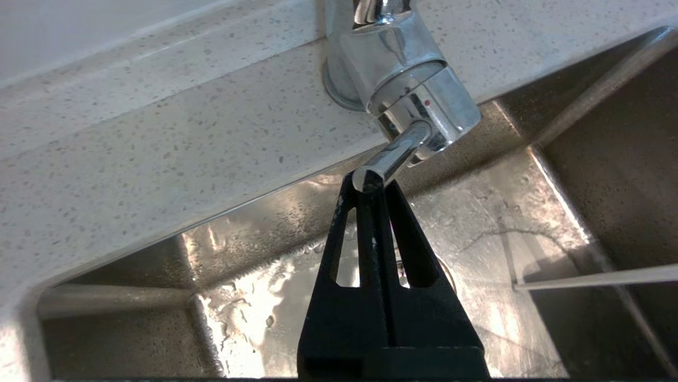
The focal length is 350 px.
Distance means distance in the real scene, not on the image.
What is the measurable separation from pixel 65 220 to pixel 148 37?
0.408 ft

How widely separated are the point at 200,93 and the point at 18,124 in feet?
0.353

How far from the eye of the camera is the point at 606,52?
0.859 feet

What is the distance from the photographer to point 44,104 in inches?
8.11

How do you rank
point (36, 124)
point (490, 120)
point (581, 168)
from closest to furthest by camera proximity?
point (36, 124) < point (490, 120) < point (581, 168)

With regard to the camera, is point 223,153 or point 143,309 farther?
point 143,309

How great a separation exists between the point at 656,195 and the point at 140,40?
45.9 centimetres

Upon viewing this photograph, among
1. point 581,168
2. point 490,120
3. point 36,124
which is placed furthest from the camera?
point 581,168

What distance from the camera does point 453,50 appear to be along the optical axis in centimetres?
25.0

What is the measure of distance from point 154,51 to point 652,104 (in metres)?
0.402

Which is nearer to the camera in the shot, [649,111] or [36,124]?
[36,124]

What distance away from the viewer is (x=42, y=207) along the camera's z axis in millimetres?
215

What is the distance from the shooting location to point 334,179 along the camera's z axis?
0.257 metres

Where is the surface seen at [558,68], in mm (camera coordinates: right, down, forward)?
(160, -94, 252)

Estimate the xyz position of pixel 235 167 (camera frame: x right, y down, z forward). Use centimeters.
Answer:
(-6.8, -1.9, 22.6)

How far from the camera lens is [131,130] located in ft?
0.752

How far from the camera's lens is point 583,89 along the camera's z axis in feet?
1.087

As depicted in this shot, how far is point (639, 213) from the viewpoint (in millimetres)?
363

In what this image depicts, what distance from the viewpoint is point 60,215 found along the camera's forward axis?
215 mm

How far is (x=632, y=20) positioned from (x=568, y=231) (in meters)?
0.258

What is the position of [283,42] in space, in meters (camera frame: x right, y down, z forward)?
(-0.040, -0.106, 0.240)

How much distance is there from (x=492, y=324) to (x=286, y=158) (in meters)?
0.331

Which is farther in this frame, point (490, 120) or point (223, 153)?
point (490, 120)
